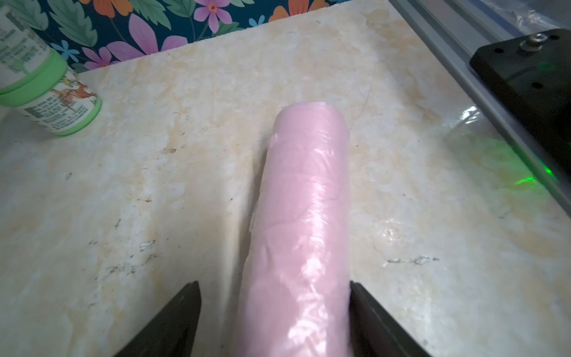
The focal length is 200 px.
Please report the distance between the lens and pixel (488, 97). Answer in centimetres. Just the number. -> 16.2
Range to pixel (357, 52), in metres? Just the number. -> 0.220
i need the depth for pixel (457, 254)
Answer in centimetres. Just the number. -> 11.7
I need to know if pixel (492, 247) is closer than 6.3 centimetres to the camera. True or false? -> false
